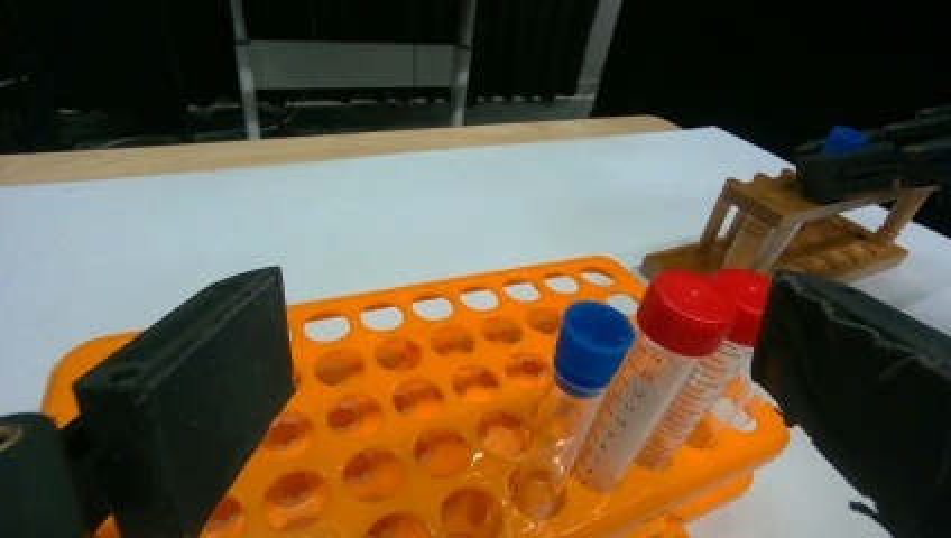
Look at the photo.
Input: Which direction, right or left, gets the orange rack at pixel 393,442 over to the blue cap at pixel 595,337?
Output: right
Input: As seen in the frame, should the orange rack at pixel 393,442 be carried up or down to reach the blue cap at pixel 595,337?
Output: up
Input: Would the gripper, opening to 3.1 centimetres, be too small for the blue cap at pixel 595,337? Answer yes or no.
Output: no
